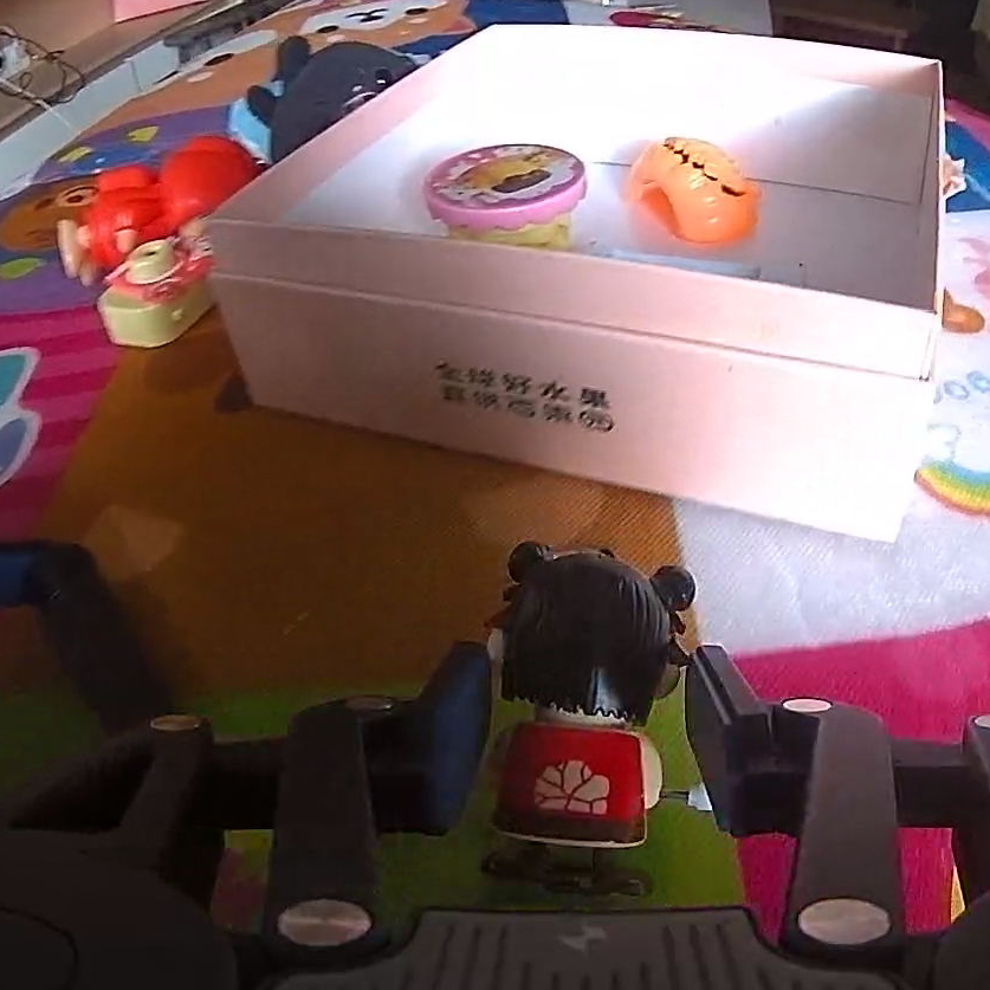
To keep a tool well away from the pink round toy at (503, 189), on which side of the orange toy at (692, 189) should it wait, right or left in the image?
right

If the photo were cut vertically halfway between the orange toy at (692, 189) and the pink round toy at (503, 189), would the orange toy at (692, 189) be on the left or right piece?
right

